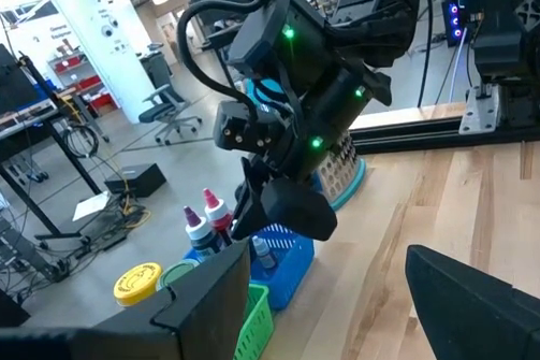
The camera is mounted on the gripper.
Approach-axis distance from fingertips to the yellow cap at (x=135, y=285), please.
Options: 184mm | 316mm
Answer:
184mm
Is the yellow cap at (x=135, y=285) located on the left relative to the gripper in this image?
Options: No | Yes
Answer:
Yes
Compute the lateral displacement of the small bottle at (x=264, y=256) from the center of the fingertips.
Options: right 53mm | left 53mm
Answer:
left 53mm
